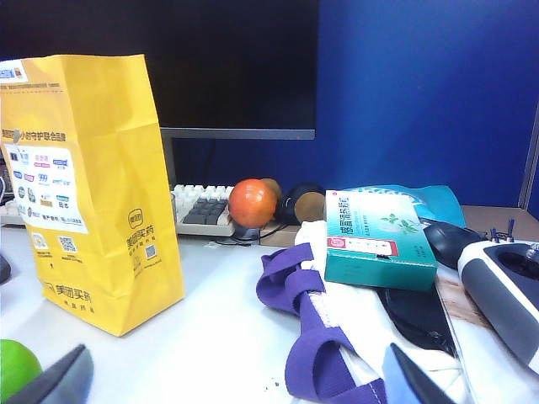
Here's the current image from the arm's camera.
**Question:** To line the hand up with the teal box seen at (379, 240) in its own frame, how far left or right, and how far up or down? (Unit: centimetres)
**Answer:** Right by 11.5cm; down by 16.6cm

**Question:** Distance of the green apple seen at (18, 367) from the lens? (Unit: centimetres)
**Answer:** Around 28.9cm

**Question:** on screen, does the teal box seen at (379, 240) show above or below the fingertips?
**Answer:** Above

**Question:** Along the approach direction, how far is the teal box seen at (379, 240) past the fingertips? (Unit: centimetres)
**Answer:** Around 26.5cm

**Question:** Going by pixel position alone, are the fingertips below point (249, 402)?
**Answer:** No

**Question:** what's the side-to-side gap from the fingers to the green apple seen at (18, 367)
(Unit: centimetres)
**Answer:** Left by 18.7cm

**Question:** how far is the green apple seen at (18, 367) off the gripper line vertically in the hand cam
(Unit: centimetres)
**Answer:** Down by 17.7cm

